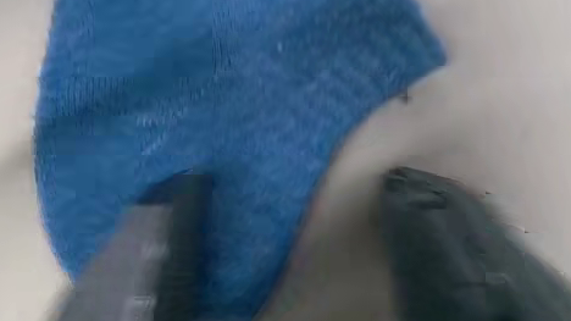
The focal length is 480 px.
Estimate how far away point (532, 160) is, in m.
0.096
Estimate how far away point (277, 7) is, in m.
0.100
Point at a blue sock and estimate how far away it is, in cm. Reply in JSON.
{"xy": [231, 28], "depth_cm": 10.1}
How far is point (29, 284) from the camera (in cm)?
10.8
